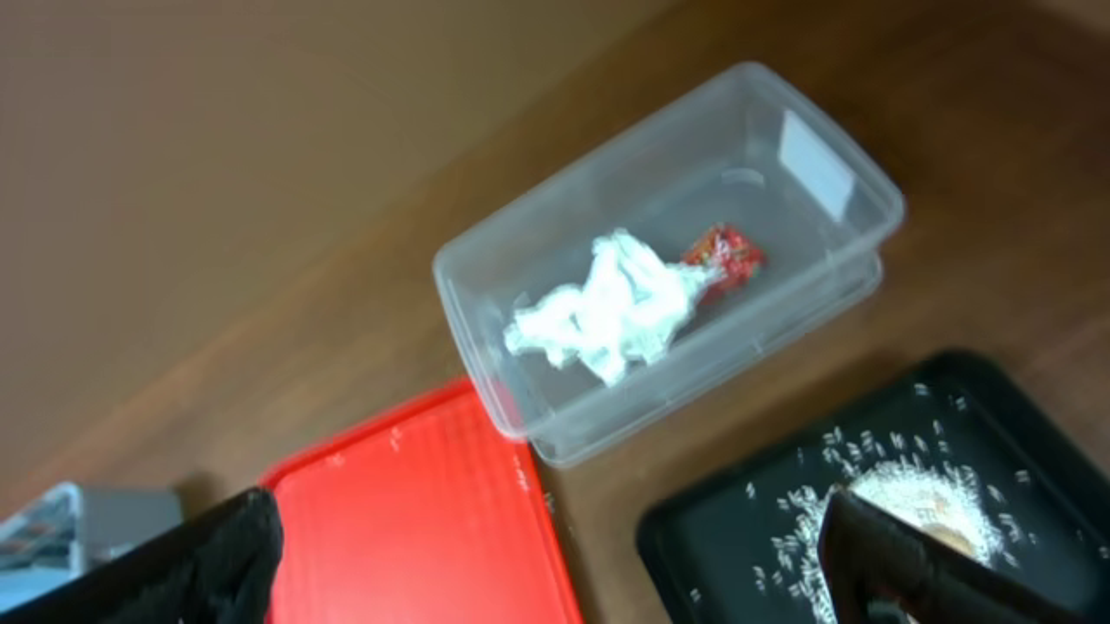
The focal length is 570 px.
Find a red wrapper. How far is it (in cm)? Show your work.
Pixel: (722, 250)
Edge pixels: (700, 240), (742, 286)
Size in pixels = sqrt((742 - 700)**2 + (286 - 240)**2) = 62 px
Physical size ~ 5.4 cm
Depth = focal length * physical size / size in pixels = 570 * 5.4 / 62 = 49.6 cm
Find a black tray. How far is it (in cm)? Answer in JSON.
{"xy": [706, 529], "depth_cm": 41.9}
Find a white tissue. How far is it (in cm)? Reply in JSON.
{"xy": [607, 323], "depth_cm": 47.0}
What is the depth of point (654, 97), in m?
0.607
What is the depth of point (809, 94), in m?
0.542
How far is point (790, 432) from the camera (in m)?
0.428
